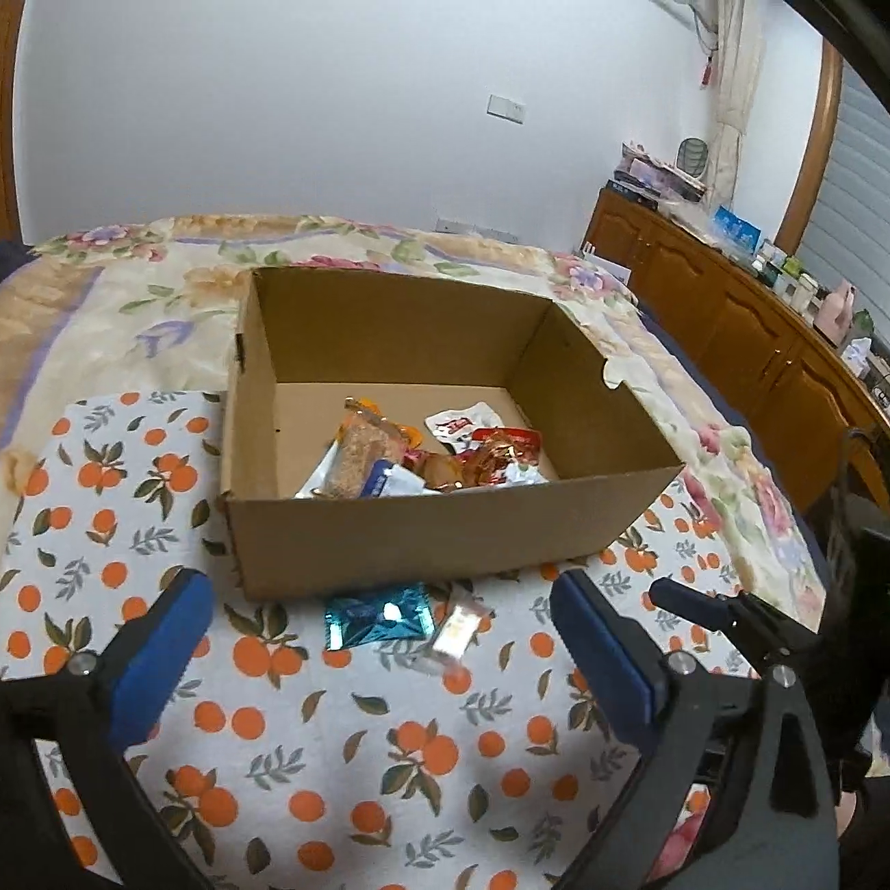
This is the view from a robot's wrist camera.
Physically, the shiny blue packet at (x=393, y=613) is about 2.8 inches in length.
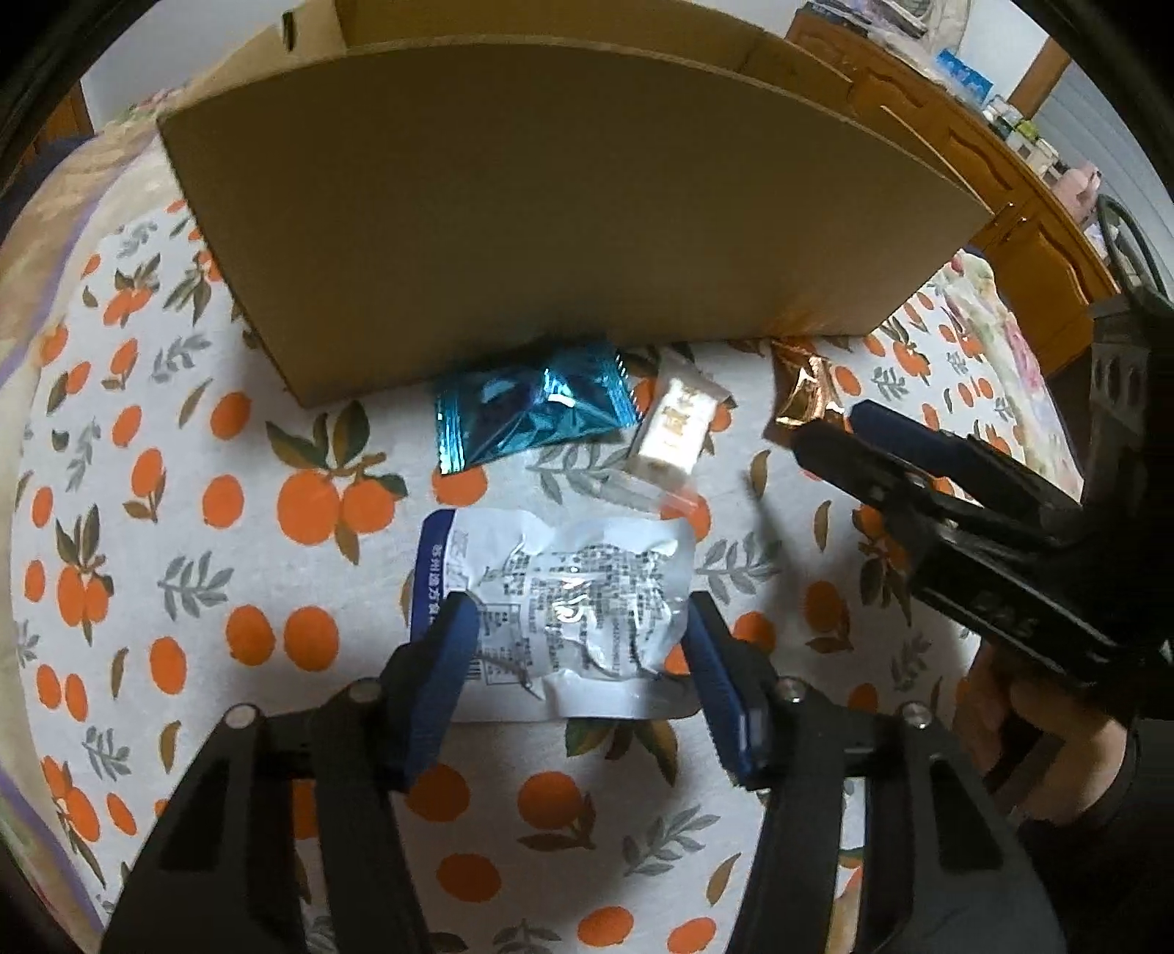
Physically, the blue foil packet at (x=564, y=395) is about 2.8 inches in length.
